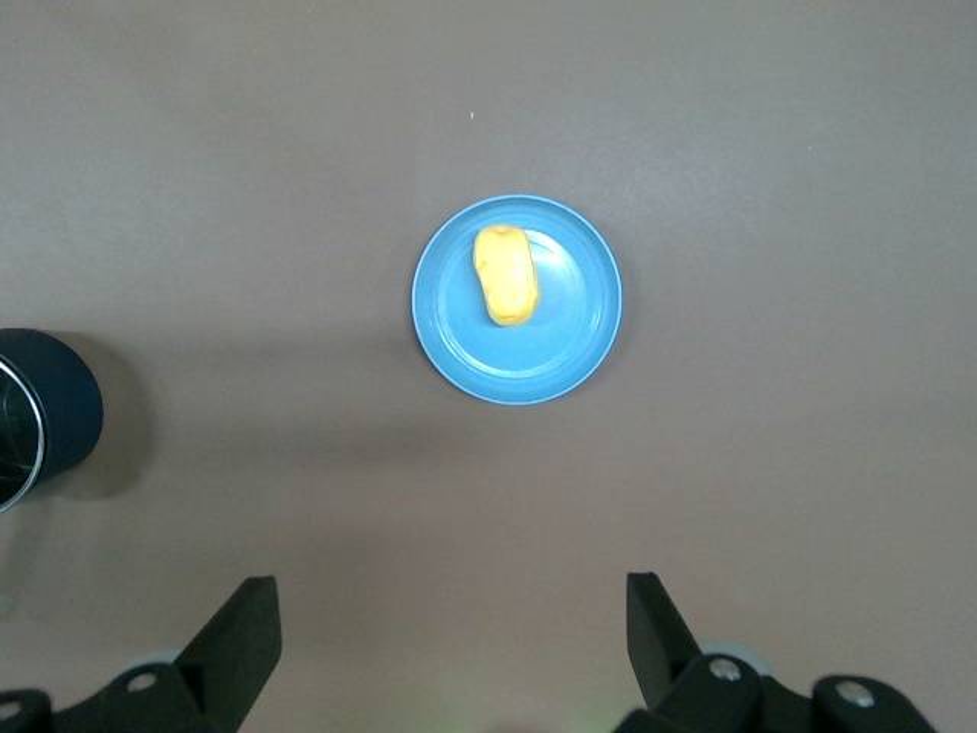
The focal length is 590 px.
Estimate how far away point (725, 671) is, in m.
0.102
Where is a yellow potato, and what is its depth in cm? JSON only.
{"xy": [504, 258], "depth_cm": 52.1}
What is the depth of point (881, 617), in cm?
62.4
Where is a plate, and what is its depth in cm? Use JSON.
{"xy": [530, 362], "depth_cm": 58.4}
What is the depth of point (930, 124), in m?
0.536
